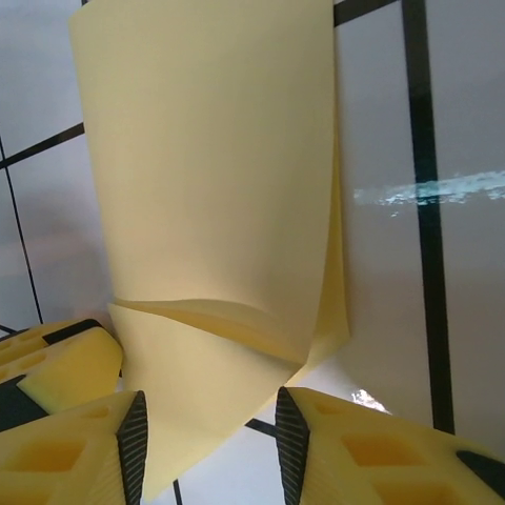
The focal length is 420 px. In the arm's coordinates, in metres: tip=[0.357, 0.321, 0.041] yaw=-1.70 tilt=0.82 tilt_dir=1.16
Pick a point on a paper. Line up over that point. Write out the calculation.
Paper: at (208, 95)
Going straight down, the gripper lands at: (275, 371)
Gap right in the picture ≈ -0.023 m
Gap up in the picture ≈ 0.071 m
Picture right, in the arm's axes = (cos(yaw), sin(yaw)) = (cos(-1.70), sin(-1.70)) = (-0.129, -0.992)
Picture up, in the arm's axes = (-sin(yaw), cos(yaw)) = (0.992, -0.129)
Move = gap right × picture right + gap up × picture up = -0.023 × (-0.129, -0.992) + 0.071 × (0.992, -0.129) = (0.073, 0.014) m
New position = tip + move = (0.357, 0.321) + (0.073, 0.014) = (0.430, 0.335) m
Distance to move = √(0.073² + 0.014²) = 0.074 m
Lined up before the move (within 0.02 m)? 0.074 ≥ 0.02, so no
